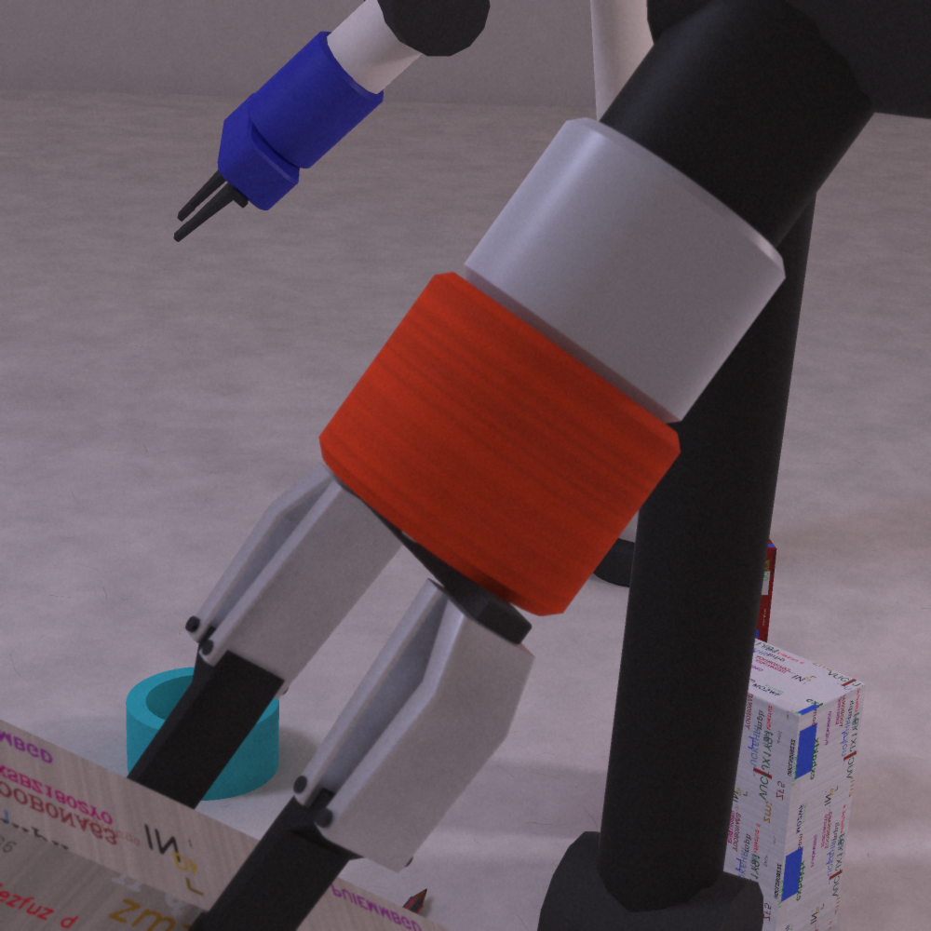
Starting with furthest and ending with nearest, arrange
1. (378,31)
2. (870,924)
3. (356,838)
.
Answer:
(378,31) > (870,924) > (356,838)

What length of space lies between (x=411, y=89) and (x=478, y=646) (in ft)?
11.560

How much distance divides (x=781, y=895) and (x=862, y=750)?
29.0 cm

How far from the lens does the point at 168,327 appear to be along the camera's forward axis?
7.634 ft

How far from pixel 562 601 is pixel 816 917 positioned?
2.403 ft

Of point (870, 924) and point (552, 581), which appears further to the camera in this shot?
point (870, 924)

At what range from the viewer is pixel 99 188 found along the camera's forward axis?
3.029 metres

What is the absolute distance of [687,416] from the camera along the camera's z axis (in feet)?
2.581

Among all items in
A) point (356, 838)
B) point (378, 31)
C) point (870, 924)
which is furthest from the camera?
point (378, 31)

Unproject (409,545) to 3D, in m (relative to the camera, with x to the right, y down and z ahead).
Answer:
(-0.014, 0.020, 0.496)

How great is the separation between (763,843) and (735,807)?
0.085 ft

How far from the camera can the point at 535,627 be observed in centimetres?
156.7

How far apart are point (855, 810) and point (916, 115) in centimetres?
89.8

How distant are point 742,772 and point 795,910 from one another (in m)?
0.090

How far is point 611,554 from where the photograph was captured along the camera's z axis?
164.4cm

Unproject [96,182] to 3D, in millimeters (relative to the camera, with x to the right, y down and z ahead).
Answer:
(-575, -442, 3073)

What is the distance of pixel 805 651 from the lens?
1.545 meters

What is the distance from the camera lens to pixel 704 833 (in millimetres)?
831

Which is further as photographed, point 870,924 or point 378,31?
point 378,31

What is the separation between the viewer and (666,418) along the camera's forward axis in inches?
19.21

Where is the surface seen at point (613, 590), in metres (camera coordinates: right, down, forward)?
(0.124, 0.104, 1.642)

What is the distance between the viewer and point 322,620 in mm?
537

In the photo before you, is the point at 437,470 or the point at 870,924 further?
the point at 870,924
